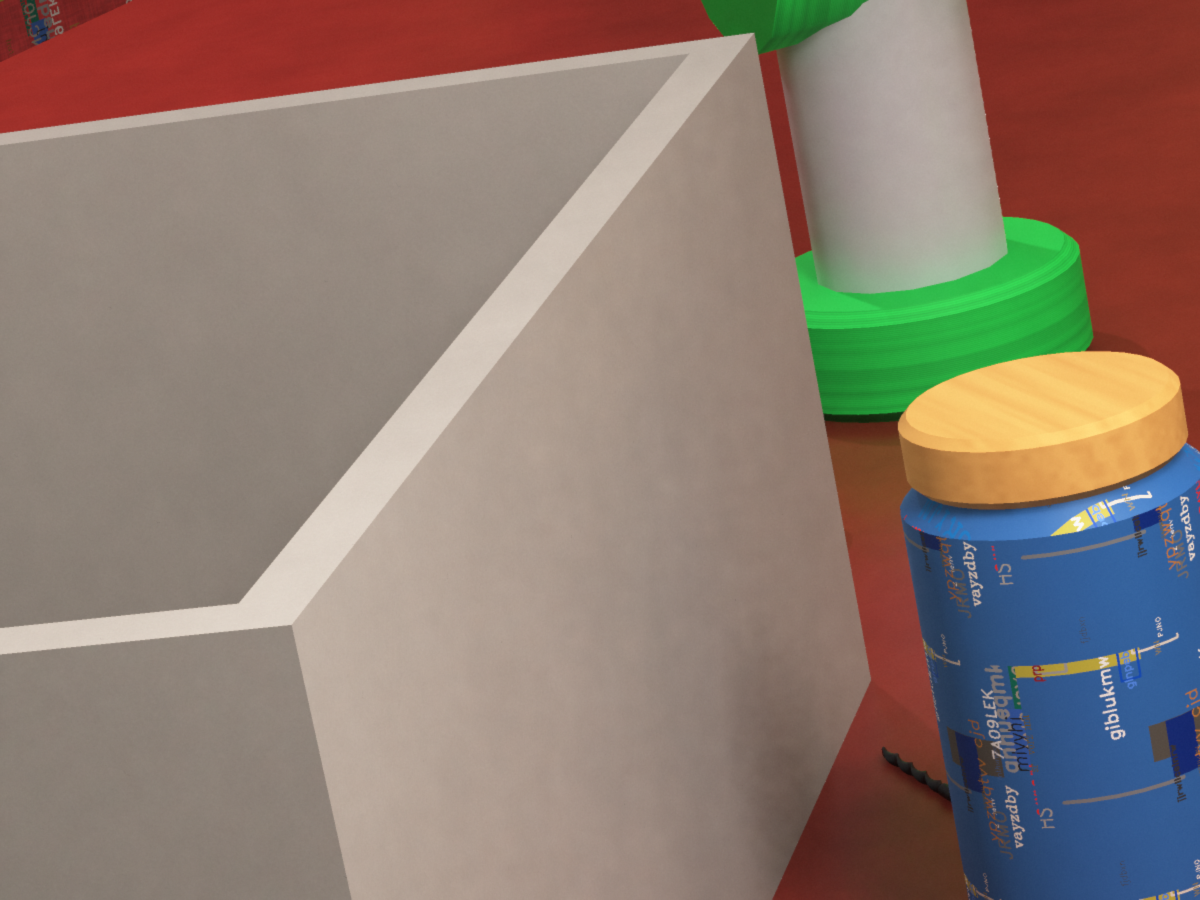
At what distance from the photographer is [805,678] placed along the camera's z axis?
1.12 meters

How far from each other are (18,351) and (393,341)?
10.0 cm

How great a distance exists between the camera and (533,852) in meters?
0.89

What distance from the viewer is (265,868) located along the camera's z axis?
0.78 meters

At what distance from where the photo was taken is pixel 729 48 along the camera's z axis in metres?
1.12

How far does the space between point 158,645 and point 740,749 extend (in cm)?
29.4

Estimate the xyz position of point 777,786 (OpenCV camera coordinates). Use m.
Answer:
(0.041, 0.078, 1.078)

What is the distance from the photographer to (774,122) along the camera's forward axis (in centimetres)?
178.3

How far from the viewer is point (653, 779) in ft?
3.20

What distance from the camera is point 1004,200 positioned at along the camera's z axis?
1610 mm

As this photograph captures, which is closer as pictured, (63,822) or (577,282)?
(63,822)

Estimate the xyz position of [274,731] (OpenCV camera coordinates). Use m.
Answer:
(-0.054, 0.047, 0.775)

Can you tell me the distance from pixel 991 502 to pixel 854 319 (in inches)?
17.53

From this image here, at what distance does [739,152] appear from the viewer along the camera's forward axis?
1.11m

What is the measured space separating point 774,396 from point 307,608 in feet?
1.16

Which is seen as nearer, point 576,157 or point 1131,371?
point 1131,371

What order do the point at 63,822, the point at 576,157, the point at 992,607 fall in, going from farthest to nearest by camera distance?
the point at 576,157 → the point at 992,607 → the point at 63,822

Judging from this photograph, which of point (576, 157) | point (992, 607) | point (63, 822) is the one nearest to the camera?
point (63, 822)

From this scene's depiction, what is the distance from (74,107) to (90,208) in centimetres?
89.2

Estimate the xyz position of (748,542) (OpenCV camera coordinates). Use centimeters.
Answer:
(3.4, 2.1, 107.6)

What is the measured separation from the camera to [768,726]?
1.07 m

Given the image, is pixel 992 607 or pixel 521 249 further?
pixel 521 249

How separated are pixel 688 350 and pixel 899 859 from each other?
12.9 cm
